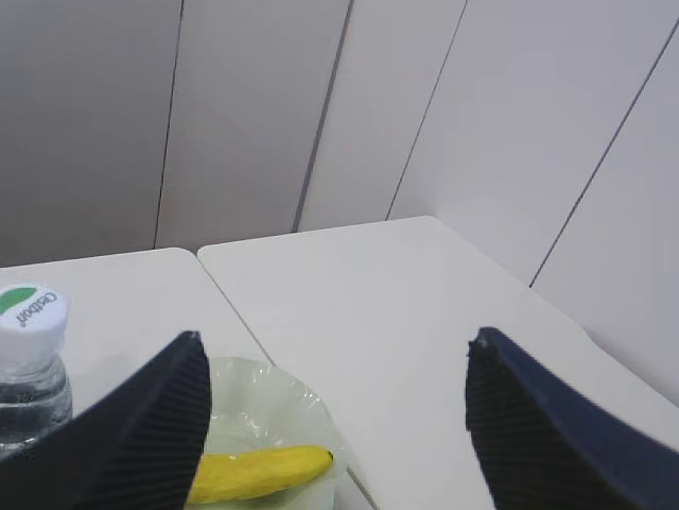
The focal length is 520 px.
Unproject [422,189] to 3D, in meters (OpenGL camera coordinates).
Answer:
(0.197, 0.109, -1.261)

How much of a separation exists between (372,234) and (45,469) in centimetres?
101.9

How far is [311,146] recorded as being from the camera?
61.04 inches

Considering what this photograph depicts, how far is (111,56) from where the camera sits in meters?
1.09

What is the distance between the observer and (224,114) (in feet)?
4.32

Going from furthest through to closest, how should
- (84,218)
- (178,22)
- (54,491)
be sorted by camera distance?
(84,218) > (178,22) > (54,491)

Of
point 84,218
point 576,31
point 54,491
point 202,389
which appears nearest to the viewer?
point 54,491

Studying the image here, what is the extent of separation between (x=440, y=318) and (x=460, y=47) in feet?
1.97

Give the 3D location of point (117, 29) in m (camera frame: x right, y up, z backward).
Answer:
(-0.457, 0.418, -1.069)

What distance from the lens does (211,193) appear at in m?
1.43

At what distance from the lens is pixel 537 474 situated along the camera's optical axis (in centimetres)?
8.4

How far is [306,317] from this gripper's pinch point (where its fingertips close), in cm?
67.8

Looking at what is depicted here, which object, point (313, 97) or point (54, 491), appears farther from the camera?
point (313, 97)

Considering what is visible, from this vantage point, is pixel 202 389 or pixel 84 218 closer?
pixel 202 389

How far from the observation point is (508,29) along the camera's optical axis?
1.03 meters

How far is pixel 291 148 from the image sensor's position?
1.51 metres

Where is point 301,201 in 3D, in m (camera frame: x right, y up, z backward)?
(-0.127, 0.106, -1.655)

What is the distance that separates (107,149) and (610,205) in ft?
3.44

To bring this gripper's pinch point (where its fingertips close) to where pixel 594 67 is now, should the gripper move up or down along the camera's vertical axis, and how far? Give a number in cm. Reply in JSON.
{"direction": "up", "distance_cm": 31.4}

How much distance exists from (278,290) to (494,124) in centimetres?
57.9

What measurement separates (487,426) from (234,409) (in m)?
0.53

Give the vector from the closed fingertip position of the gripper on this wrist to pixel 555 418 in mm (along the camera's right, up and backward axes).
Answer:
(34, -3, 41)

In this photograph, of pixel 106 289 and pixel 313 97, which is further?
pixel 313 97

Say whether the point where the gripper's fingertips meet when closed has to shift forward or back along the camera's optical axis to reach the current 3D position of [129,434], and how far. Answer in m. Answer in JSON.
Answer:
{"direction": "back", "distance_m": 0.045}

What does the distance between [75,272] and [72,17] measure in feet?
1.85

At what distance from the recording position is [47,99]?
1.06 meters

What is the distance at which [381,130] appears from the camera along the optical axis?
1.36 metres
